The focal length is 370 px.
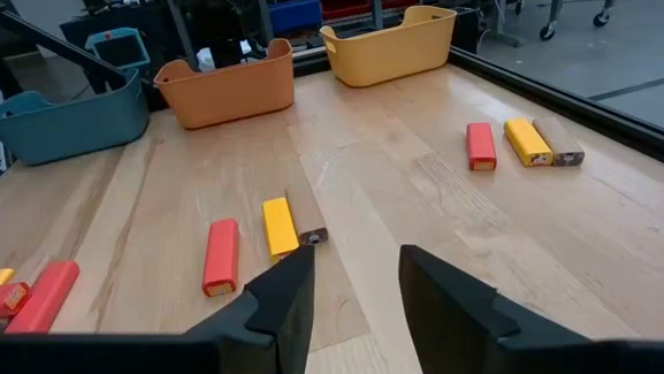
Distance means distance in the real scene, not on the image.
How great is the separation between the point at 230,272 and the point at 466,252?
0.18 meters

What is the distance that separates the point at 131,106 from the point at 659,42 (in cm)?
362.7

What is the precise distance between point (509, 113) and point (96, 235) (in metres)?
0.48

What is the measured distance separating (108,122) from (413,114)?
16.82 inches

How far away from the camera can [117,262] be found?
1.076 feet

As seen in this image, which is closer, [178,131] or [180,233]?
[180,233]

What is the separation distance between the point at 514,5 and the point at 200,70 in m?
4.26

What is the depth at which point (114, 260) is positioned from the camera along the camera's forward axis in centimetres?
33.0

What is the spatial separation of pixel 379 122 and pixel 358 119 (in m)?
0.03

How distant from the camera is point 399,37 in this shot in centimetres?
56.1

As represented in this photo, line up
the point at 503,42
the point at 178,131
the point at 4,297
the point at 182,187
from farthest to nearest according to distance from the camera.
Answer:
the point at 503,42 > the point at 178,131 > the point at 182,187 > the point at 4,297

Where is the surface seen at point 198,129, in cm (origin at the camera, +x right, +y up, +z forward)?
(-20.3, 8.7, 56.3)

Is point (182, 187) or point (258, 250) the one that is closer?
point (258, 250)

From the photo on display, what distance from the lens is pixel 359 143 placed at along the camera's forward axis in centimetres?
44.6

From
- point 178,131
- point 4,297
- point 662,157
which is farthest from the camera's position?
point 178,131

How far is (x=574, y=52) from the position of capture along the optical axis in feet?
9.47

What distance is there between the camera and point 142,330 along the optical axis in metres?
0.26

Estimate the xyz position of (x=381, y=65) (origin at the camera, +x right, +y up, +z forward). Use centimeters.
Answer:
(7.6, 18.8, 57.9)

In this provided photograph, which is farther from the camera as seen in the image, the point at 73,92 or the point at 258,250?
the point at 73,92

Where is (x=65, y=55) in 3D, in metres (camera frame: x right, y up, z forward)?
(-0.427, 0.210, 0.587)

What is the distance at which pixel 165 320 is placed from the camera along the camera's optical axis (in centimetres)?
26.6

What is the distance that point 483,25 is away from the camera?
139.13 inches

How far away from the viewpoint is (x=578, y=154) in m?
0.34
